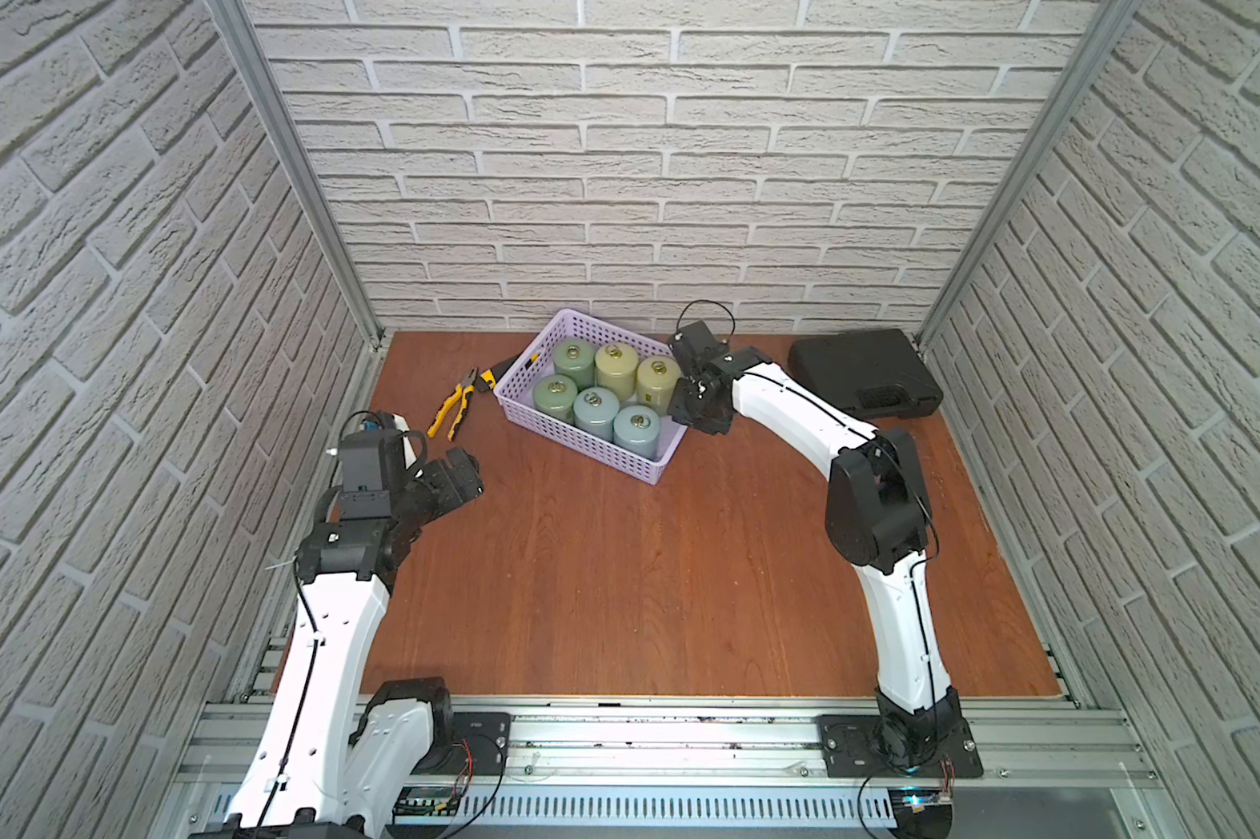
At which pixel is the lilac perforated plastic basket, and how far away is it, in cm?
(515, 389), 108.0 cm
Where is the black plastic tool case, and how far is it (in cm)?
(877, 374), 108.9 cm
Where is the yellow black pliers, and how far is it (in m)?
(475, 381), 1.128 m
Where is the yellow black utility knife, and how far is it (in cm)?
(491, 376), 112.9 cm
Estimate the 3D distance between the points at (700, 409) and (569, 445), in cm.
28.8
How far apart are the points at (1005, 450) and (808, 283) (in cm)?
46.4
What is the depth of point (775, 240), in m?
1.09
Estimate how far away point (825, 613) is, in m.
0.87
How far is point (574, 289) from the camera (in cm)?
117.4
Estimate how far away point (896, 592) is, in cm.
60.5
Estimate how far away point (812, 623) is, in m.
0.86
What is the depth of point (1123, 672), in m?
0.78
